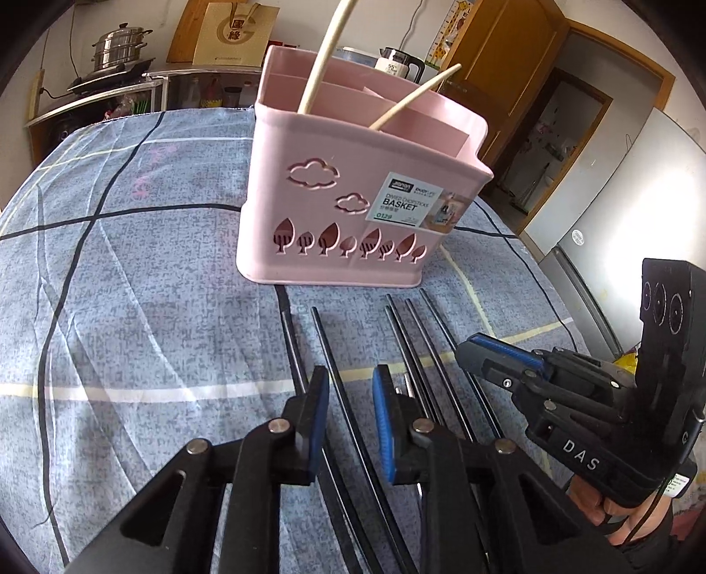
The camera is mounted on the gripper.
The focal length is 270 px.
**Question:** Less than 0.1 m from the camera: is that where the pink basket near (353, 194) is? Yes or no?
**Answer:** No.

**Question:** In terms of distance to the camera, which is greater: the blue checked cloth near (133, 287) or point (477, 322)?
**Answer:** Point (477, 322).

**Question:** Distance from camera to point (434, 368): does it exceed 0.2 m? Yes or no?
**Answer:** No.

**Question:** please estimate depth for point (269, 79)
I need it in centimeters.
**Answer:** 10.1 cm.

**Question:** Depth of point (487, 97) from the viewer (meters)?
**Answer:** 1.011 m.

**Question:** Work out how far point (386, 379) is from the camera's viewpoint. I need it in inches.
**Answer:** 4.1 in.

